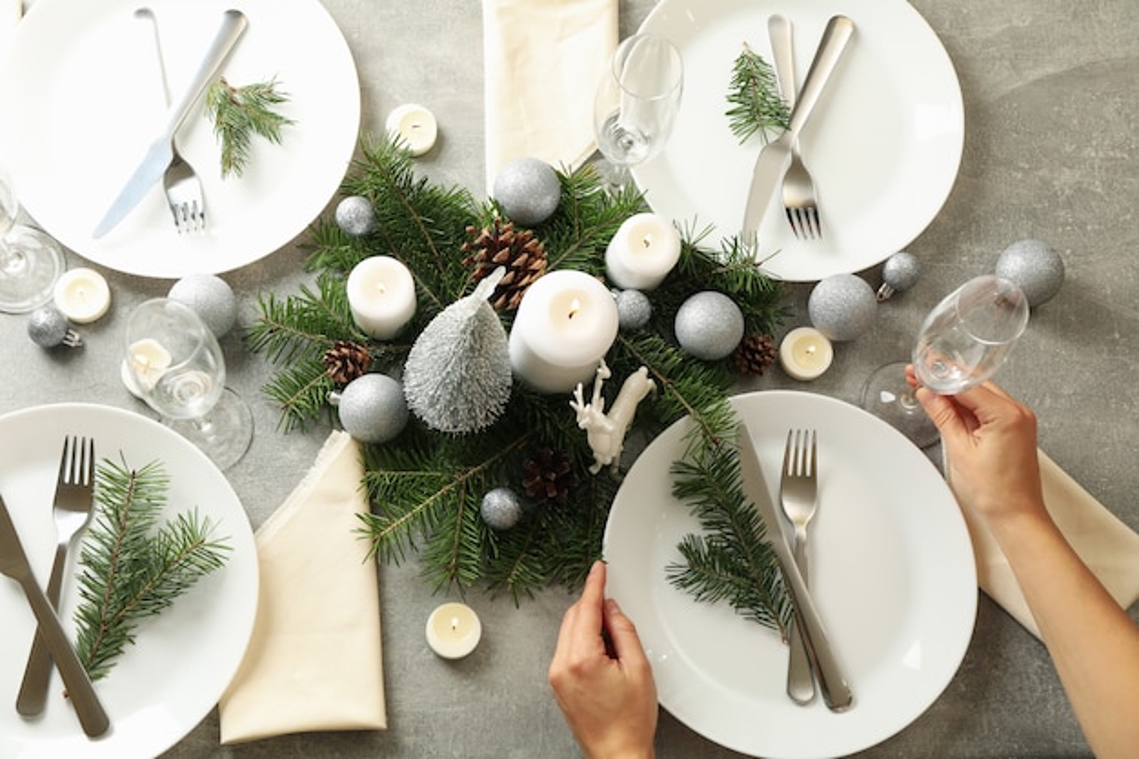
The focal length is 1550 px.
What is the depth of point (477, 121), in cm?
120.1
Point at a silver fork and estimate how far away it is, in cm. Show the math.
Pixel: (68, 532)
Endpoints: (28, 714), (86, 437)
Apparent size = √((86 − 28)² + (714 − 437)²) = 283 px
True size ≈ 19.6 cm
Distance = focal length × true size ÷ apparent size = 1550 × 19.6 ÷ 283 = 107.3 cm
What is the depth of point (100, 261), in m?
1.125
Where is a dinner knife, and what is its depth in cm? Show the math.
Pixel: (794, 581)
Endpoints: (739, 425), (841, 708)
Apparent size = √((841 − 739)² + (708 − 425)²) = 301 px
True size ≈ 21.4 cm
Distance = focal length × true size ÷ apparent size = 1550 × 21.4 ÷ 301 = 110.2 cm
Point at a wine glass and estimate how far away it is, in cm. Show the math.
Pixel: (186, 379)
Endpoints: (139, 306), (237, 461)
Apparent size = √((237 − 139)² + (461 − 306)²) = 183 px
True size ≈ 12.7 cm
Distance = focal length × true size ÷ apparent size = 1550 × 12.7 ÷ 183 = 107.6 cm
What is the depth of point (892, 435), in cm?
112.0
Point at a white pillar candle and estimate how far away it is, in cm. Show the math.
Pixel: (563, 332)
Endpoints: (534, 386), (590, 277)
Apparent size = √((590 − 534)² + (386 − 277)²) = 123 px
True size ≈ 7.9 cm
Distance = focal length × true size ÷ apparent size = 1550 × 7.9 ÷ 123 = 99.6 cm
